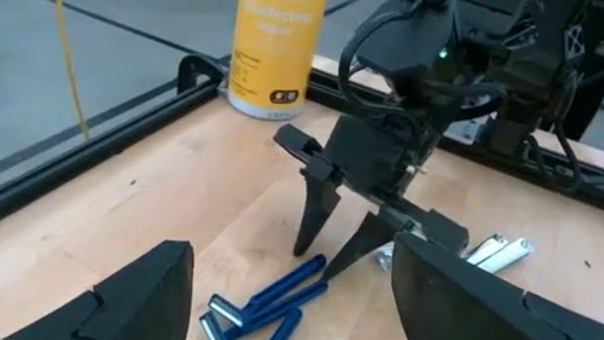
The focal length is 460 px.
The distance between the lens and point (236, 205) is 18 inches.
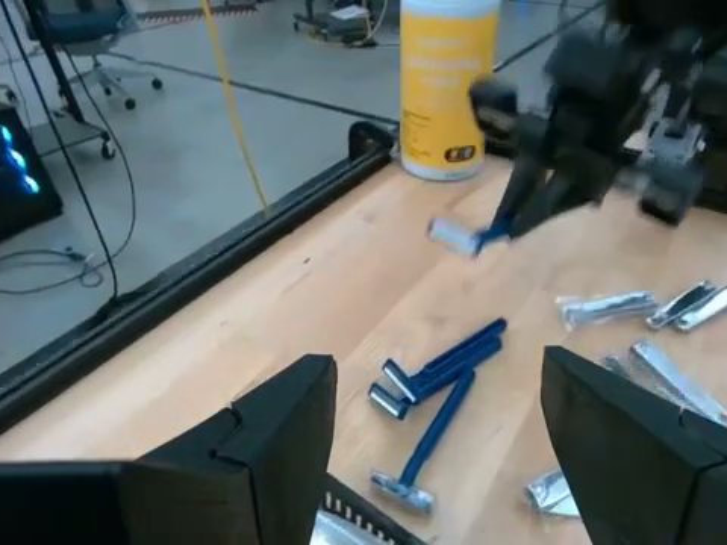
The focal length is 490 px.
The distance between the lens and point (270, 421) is 3 inches.
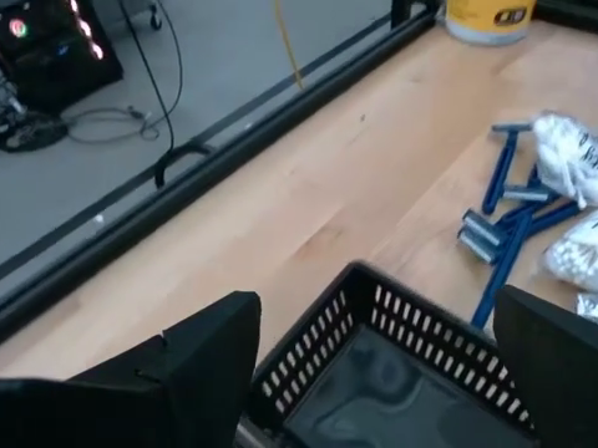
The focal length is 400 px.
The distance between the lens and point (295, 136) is 16 inches.
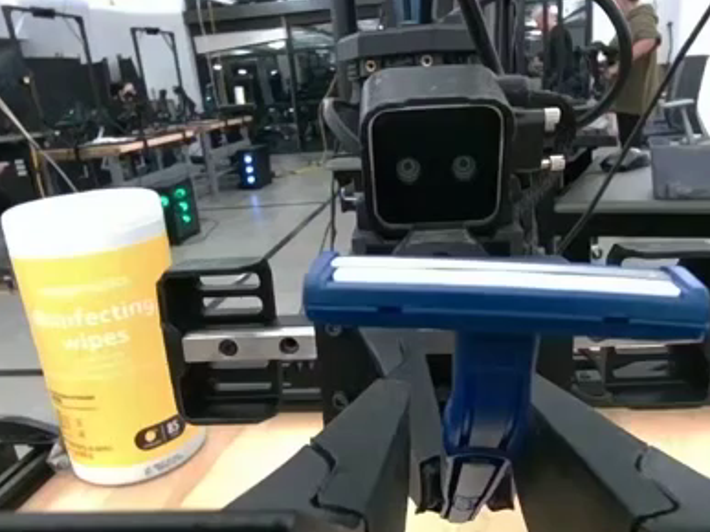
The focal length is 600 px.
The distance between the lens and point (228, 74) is 217 inches.
